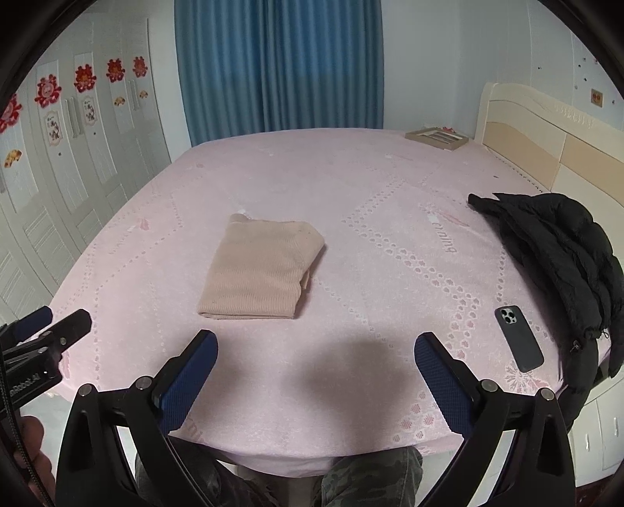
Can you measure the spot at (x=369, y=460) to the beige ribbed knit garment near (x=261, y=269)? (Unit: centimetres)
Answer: It comes to 35.0 centimetres.
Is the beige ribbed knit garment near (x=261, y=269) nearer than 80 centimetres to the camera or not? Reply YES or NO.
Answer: YES.
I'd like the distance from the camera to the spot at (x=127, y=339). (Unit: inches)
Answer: Depth: 14.1 inches.
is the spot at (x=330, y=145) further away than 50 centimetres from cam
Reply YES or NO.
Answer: YES.
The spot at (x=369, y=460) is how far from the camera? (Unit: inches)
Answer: The camera is 9.4 inches from the spot at (x=369, y=460).
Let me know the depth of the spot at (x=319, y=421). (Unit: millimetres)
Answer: Estimated at 273 millimetres.
